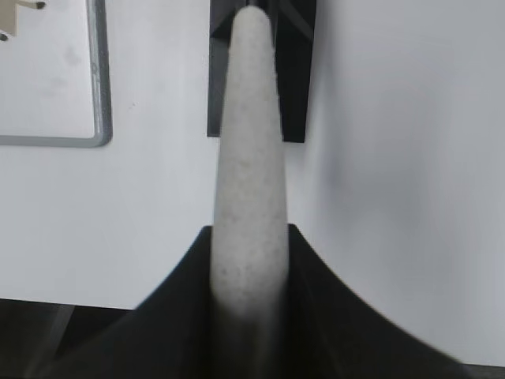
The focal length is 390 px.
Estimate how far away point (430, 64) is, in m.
0.298
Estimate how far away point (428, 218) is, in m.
0.327
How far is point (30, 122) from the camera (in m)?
0.312
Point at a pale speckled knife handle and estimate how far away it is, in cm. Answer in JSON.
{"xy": [249, 234], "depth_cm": 8.8}
